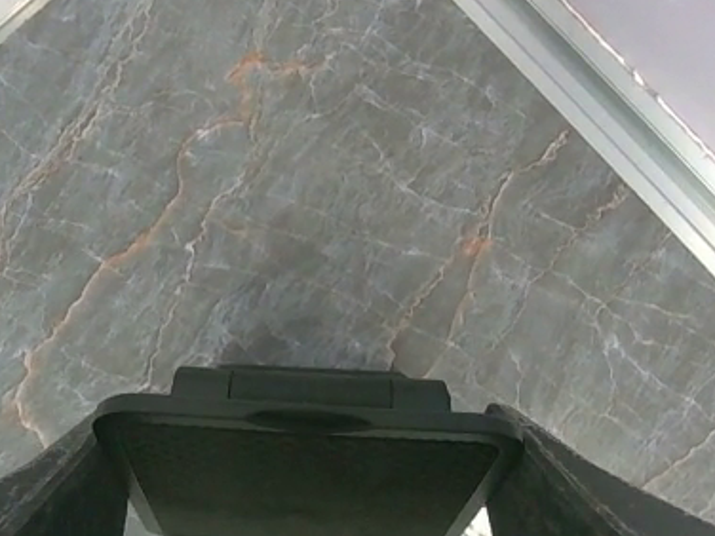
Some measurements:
What's the camera depth reading for the spot at (303, 293)? In cm, please. Tell me briefly.
=> It's roughly 25.5 centimetres from the lens.
What's the z-distance of the spot at (215, 52) from the camera? In cm, please. Tell me briefly.
=> Estimated at 26.7 centimetres.
Guess how far the spot at (329, 170) is from the lens. In cm, please. Tell me briefly.
=> 26.1 centimetres, roughly.
Work out how far the spot at (329, 170) is from the spot at (691, 339). In cm, please. Tell me briefly.
=> The distance is about 13.6 centimetres.
So how far away from us is the spot at (674, 200) in this picture? In cm, please. Tell me briefly.
=> 26.2 centimetres or so.
What is the direct line distance between the spot at (210, 2) and the spot at (303, 293)? In cm, please. Tell me briefly.
=> 11.0 centimetres or so.
Give me the depth of the spot at (647, 303). In cm, please. Tell me briefly.
=> Around 25.6 centimetres.
